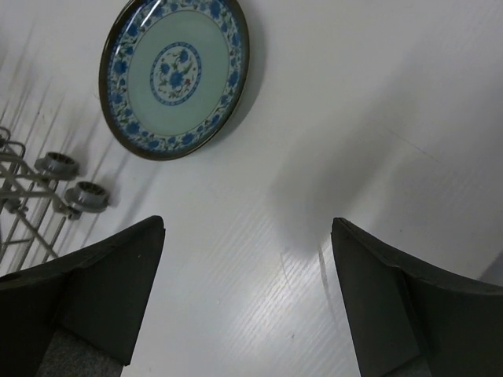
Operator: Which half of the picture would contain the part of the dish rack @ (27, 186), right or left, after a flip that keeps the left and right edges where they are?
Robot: left
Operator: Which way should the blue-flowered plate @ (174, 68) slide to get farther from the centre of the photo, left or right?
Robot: left
